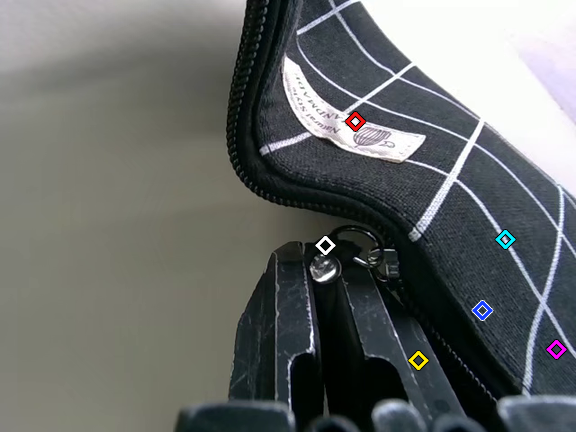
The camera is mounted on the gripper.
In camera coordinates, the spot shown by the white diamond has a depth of 0.084m.
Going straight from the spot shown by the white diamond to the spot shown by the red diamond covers 0.043m.
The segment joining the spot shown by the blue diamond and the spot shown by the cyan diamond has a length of 0.026m.
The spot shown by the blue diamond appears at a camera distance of 0.074m.
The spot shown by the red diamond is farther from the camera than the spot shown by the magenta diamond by 0.025m.
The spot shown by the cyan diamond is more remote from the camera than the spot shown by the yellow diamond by 0.030m.
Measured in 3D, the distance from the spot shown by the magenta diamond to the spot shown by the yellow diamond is 0.046m.
